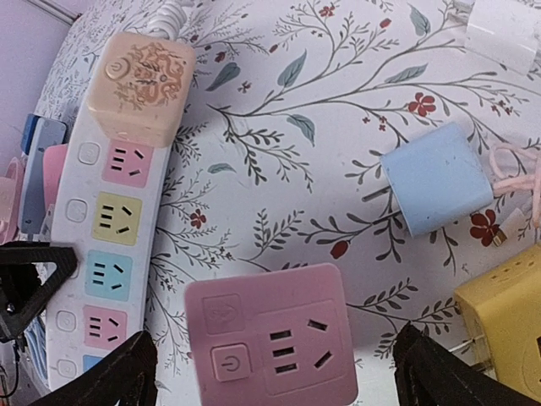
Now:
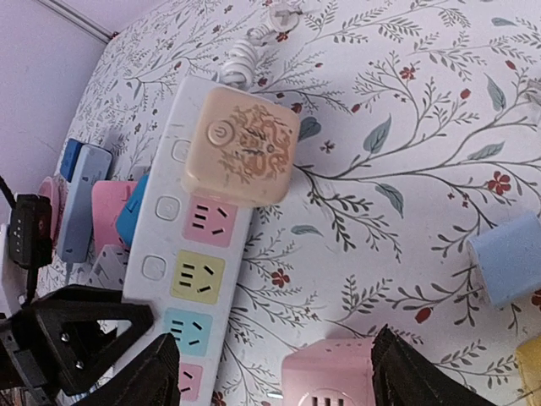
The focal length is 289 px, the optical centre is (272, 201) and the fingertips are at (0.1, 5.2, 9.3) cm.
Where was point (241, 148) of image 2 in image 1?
[135, 79]
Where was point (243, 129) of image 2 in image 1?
[138, 63]
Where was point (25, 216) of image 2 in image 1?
out of view
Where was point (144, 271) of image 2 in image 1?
[68, 214]
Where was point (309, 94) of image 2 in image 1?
[233, 42]
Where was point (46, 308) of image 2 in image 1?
out of view
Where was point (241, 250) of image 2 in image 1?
[158, 191]
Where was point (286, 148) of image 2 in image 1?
[179, 77]
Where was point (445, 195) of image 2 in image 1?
[359, 120]
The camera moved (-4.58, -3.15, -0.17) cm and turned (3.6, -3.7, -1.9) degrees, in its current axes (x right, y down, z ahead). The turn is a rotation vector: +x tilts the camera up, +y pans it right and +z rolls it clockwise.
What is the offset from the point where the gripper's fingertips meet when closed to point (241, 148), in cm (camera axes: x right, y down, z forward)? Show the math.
In image 1: (135, 79)
Lens distortion: too large to triangulate
Estimated depth ~ 14.2 cm
Right of the camera = (x - centre x) * depth / focal length = (241 - 272) * 14.2 / 289 = -1.5 cm
Down from the camera = (y - centre y) * depth / focal length = (148 - 201) * 14.2 / 289 = -2.6 cm
Offset = (right, down, depth) - fingertips = (-1.5, -2.6, 14.2) - (0.1, 5.2, 9.3) = (-1.6, -7.8, 4.9) cm
Would the fingertips close on that exact spot? no
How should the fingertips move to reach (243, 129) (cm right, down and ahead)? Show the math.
In image 1: (138, 63)
Lens distortion: too large to triangulate
Estimated depth ~ 14.3 cm
Right of the camera = (x - centre x) * depth / focal length = (243 - 272) * 14.3 / 289 = -1.4 cm
Down from the camera = (y - centre y) * depth / focal length = (129 - 201) * 14.3 / 289 = -3.6 cm
Offset = (right, down, depth) - fingertips = (-1.4, -3.6, 14.3) - (0.1, 5.2, 9.3) = (-1.5, -8.8, 5.0) cm
Would the fingertips close on that exact spot? no
